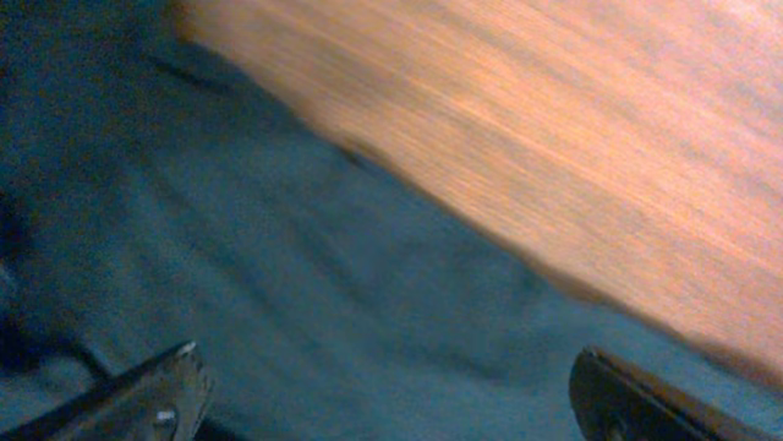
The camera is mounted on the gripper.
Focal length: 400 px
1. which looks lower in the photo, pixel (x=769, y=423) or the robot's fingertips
Pixel (x=769, y=423) is lower in the photo.
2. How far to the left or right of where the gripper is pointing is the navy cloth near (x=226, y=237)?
Estimate: 67 mm left.
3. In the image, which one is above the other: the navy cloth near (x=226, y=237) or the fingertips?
The navy cloth near (x=226, y=237) appears above the fingertips in the image.
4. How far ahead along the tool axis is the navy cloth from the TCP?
73 mm or so.
